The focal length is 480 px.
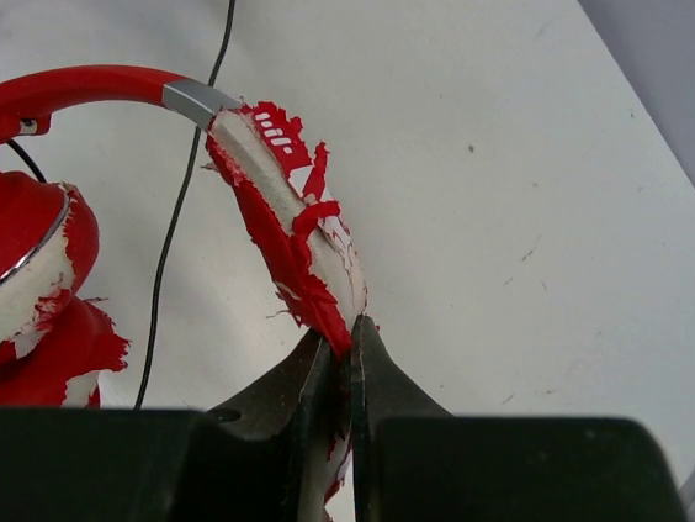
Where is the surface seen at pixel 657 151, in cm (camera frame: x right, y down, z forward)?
(33.1, -11.7, 50.2)

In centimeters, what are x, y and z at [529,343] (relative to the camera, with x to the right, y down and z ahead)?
(16.4, 7.4, 42.7)

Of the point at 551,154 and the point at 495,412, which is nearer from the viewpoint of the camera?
the point at 495,412

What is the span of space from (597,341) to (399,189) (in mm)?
238

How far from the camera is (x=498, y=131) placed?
17.78 inches

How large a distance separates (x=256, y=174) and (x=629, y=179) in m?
0.48

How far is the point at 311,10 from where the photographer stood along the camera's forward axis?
0.42 meters

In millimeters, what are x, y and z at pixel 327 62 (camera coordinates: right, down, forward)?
(-17, -169, 416)

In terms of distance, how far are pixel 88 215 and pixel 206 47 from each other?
261 millimetres

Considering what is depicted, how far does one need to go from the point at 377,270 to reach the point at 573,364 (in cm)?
20.8

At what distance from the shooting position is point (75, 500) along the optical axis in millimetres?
30

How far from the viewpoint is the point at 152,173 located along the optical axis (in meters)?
0.36

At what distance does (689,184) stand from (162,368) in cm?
55.3

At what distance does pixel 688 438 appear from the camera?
0.46 metres

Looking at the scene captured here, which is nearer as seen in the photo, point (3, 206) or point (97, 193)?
point (3, 206)

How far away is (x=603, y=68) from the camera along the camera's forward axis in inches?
19.62

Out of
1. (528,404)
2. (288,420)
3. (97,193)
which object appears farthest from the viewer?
(528,404)

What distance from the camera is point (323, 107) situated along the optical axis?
16.07 inches

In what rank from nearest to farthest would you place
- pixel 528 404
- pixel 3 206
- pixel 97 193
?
pixel 3 206
pixel 97 193
pixel 528 404

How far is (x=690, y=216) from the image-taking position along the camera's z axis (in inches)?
19.76

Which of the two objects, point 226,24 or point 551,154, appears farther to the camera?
point 551,154

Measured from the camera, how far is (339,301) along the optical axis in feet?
0.41

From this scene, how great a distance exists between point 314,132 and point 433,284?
0.16 metres
